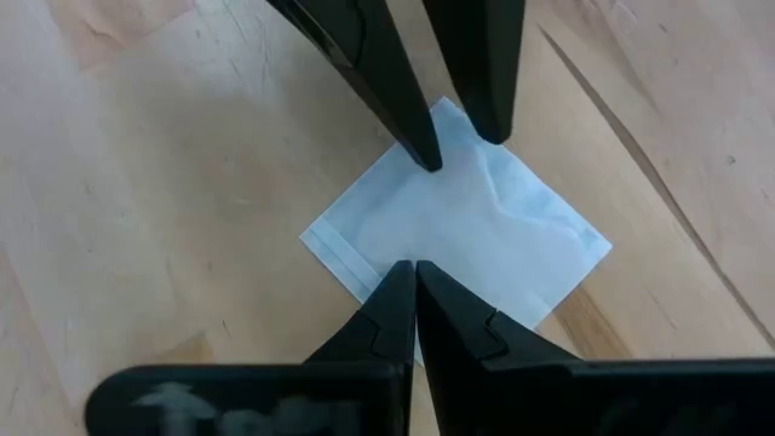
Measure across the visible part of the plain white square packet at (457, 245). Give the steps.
True size: about 6.0 cm
Edges: (376, 164), (537, 325)
Apparent size = sqrt((537 - 376)^2 + (325 - 164)^2) = 228 px
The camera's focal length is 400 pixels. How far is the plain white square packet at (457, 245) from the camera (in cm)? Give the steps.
Distance from the camera = focal length * true size / apparent size = 400 * 6.0 / 228 = 10.5 cm
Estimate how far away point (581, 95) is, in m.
0.108
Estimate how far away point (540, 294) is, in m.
0.102
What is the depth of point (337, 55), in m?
0.077
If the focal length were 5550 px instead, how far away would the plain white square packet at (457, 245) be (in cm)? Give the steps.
Distance from the camera = focal length * true size / apparent size = 5550 * 6.0 / 228 = 146.1 cm
